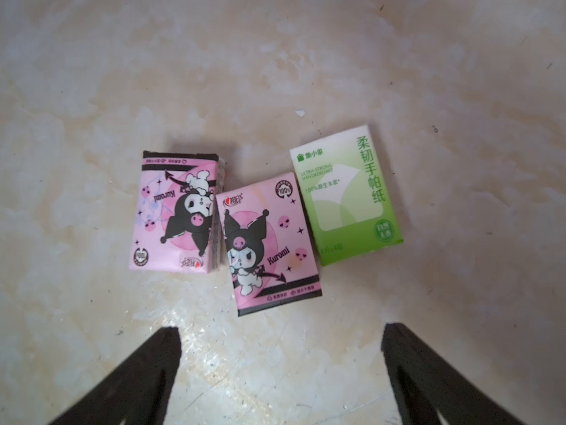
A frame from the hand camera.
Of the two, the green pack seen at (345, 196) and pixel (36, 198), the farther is pixel (36, 198).
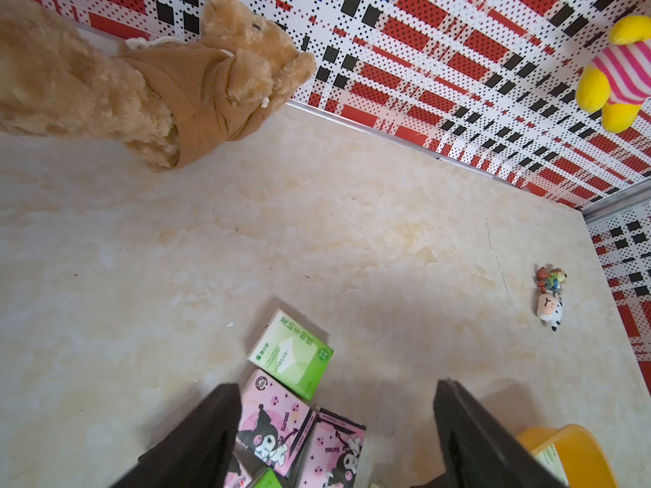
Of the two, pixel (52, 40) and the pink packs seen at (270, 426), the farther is the pink packs seen at (270, 426).
